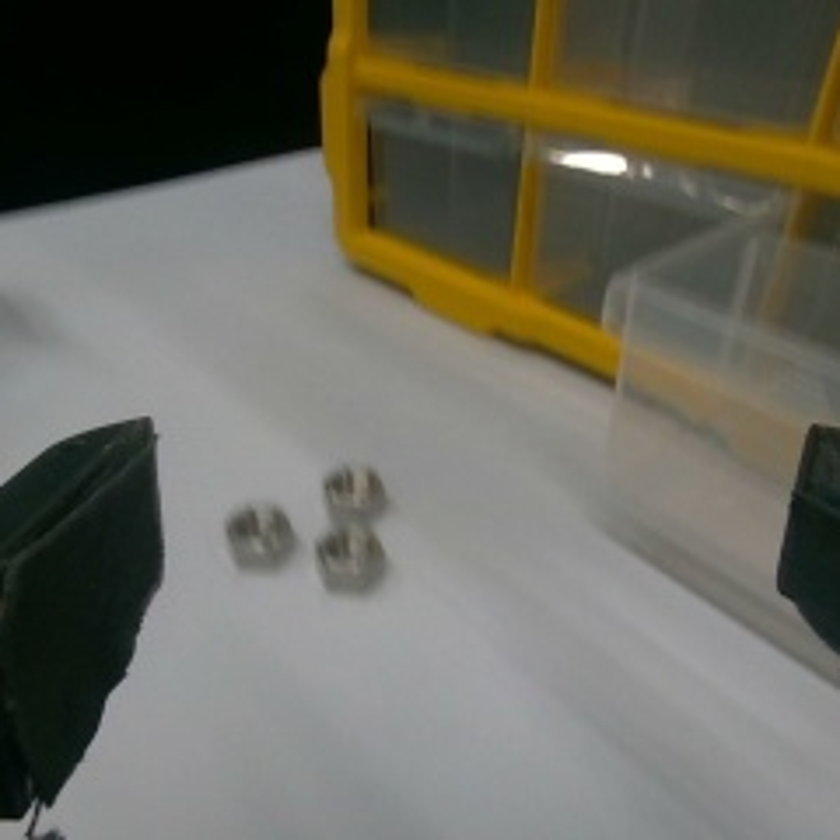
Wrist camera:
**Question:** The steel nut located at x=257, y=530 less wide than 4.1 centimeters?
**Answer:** yes

